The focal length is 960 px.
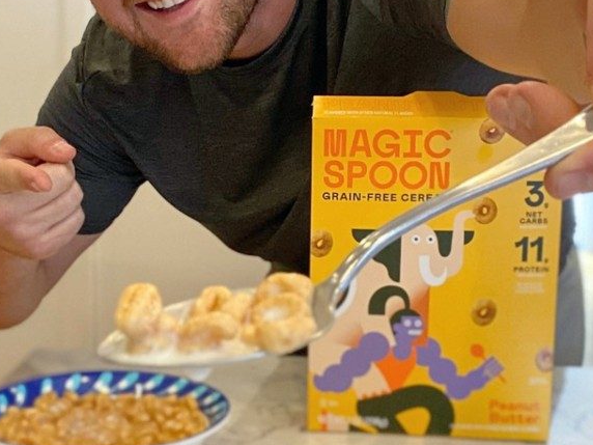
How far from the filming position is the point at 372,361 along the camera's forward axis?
98 cm

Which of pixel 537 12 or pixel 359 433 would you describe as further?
pixel 359 433

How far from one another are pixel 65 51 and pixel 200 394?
79cm

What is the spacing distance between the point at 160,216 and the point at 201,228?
0.08 m

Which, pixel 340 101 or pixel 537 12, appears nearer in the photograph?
pixel 537 12

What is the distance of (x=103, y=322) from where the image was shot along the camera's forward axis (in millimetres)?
1649

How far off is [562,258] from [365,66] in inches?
13.8

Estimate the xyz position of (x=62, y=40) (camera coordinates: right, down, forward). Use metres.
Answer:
(-0.38, -0.30, 1.54)

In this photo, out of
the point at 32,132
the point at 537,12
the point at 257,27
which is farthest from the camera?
the point at 257,27

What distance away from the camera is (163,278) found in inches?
62.8

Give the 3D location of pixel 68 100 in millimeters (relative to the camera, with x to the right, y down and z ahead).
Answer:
(-272, -146, 1136)

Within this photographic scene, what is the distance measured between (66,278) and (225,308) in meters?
0.85

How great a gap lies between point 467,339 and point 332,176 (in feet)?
0.71

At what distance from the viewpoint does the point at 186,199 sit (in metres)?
1.16

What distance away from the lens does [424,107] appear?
927 millimetres

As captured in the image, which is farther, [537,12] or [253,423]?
[253,423]

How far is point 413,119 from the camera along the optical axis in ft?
3.05

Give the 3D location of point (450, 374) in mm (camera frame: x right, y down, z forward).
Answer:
(156, 154, 978)

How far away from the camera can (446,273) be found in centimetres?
97

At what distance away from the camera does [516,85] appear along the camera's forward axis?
1.75 ft

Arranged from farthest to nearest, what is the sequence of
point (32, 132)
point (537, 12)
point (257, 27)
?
point (257, 27) → point (32, 132) → point (537, 12)

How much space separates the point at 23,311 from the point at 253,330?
19.4 inches

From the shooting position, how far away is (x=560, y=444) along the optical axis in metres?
0.97
